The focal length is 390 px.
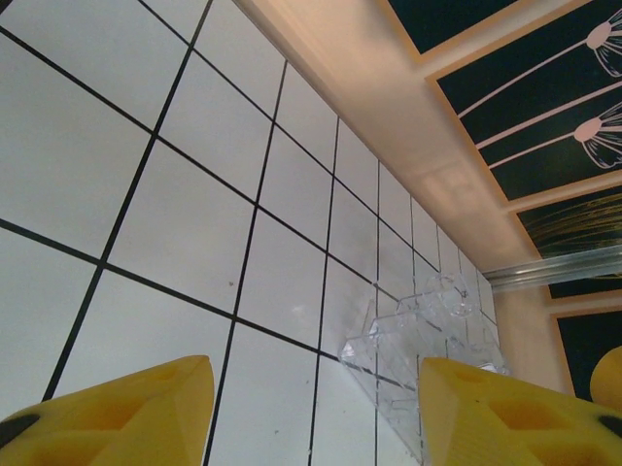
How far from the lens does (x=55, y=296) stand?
0.19 meters

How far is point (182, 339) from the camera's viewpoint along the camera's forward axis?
242mm

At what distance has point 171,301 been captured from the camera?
243 millimetres

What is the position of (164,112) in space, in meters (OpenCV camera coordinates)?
(-0.105, -0.089, 0.278)

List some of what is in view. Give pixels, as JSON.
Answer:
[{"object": "tray", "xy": [418, 321]}]

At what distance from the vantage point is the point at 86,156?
225 mm

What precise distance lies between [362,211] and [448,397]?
1.337ft

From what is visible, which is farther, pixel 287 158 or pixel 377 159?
pixel 377 159

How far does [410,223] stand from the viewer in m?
0.59

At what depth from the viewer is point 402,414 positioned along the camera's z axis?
426 millimetres

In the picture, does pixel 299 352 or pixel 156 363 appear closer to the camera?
pixel 156 363

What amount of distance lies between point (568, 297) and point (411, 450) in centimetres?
59.7

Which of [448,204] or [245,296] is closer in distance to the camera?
[245,296]

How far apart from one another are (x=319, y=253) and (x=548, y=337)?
2.215ft

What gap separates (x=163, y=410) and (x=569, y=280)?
953mm

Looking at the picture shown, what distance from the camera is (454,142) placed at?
565 mm

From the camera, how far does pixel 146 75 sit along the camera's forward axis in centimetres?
27.3

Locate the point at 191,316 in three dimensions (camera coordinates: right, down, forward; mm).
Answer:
(-77, 54, 252)
